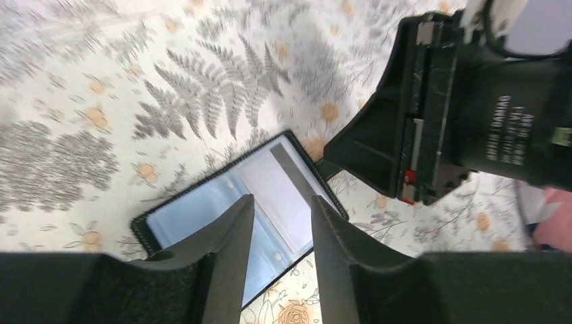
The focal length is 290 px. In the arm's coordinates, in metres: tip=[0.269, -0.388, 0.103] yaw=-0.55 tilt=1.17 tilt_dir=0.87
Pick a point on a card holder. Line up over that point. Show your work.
Card holder: at (280, 244)
Going straight down, the gripper lands at: (244, 219)
Gap right in the picture ≈ 0.033 m
Gap up in the picture ≈ -0.021 m
Picture right, in the arm's axes = (cos(yaw), sin(yaw)) = (cos(-0.55), sin(-0.55)) = (0.853, -0.523)
Picture up, in the arm's axes = (-sin(yaw), cos(yaw)) = (0.523, 0.853)
Move = gap right × picture right + gap up × picture up = 0.033 × (0.853, -0.523) + (-0.021) × (0.523, 0.853) = (0.017, -0.035) m
Goal = tip + move = (0.269, -0.388) + (0.017, -0.035) = (0.286, -0.423) m
Distance to move = √(0.017² + (-0.035)²) = 0.039 m
Lined up before the move (within 0.02 m)? 0.039 ≥ 0.02, so no
